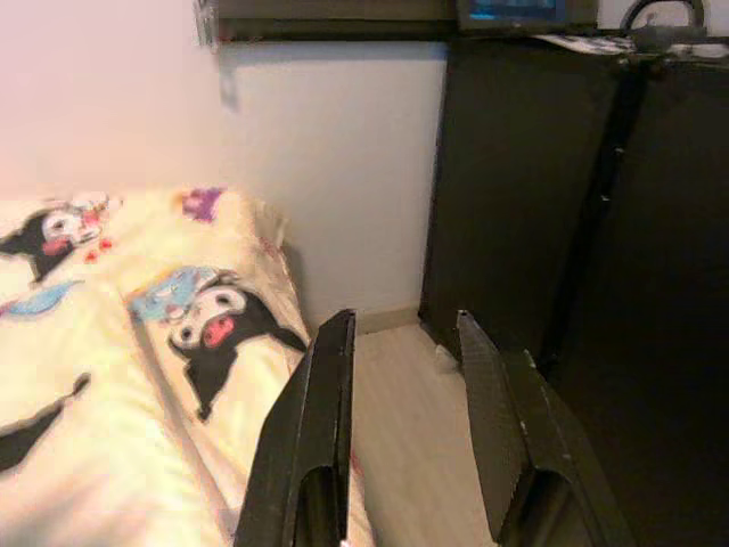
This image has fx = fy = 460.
<question>Distance of the point at (x=432, y=357) from the lens in mm? A rough figure will do. Just the number.</question>
<answer>1276</answer>
<question>what depth is the point at (x=293, y=483) at
Give it in mm. A rough figure will do. Just the number.</question>
<answer>65</answer>
<question>Quick sanity check: the point at (x=240, y=106) more than 600 millimetres out from the camera?</question>
<answer>yes</answer>
